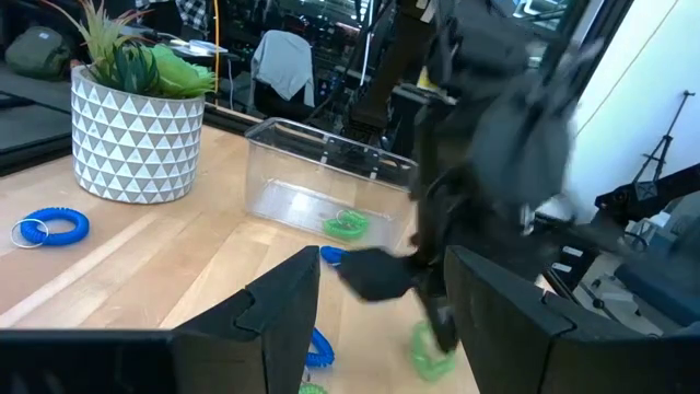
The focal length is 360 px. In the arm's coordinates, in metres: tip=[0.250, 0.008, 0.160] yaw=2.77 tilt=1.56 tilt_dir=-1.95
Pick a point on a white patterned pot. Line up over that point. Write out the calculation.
White patterned pot: pixel (138, 120)
Spot straight below the gripper: below the picture
Gap right in the picture ≈ -0.222 m
Gap up in the picture ≈ 0.271 m
Picture right, in the arm's axes = (cos(yaw), sin(yaw)) = (cos(2.77), sin(2.77)) = (-0.932, 0.363)
Picture up, in the arm's axes = (-sin(yaw), cos(yaw)) = (-0.363, -0.932)
Move = gap right × picture right + gap up × picture up = -0.222 × (-0.932, 0.363) + 0.271 × (-0.363, -0.932) = (0.109, -0.333) m
New position = tip + move = (0.250, 0.008) + (0.109, -0.333) = (0.359, -0.325) m
Distance to move = √(0.109² + (-0.333)²) = 0.350 m
Lined up before moving (within 0.02 m)? 0.350 ≥ 0.02, so no
